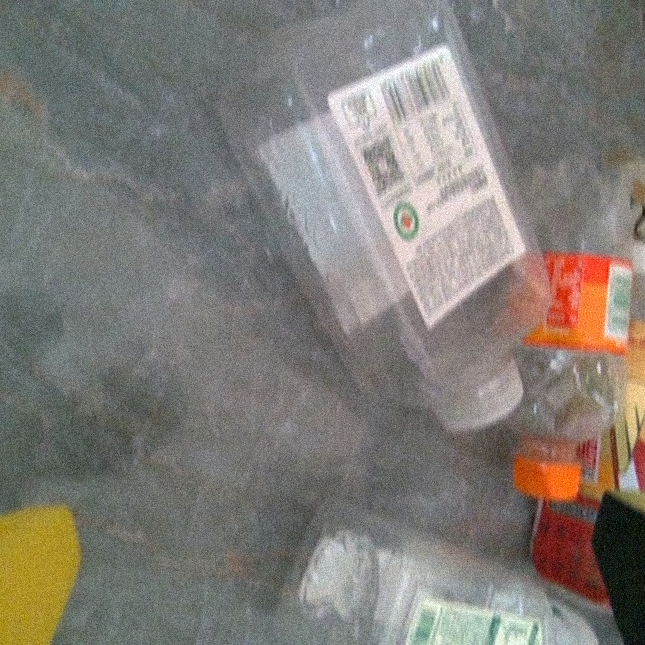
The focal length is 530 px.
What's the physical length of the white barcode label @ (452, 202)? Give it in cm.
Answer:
8.3
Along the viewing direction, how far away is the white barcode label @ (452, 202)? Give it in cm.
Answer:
19.3
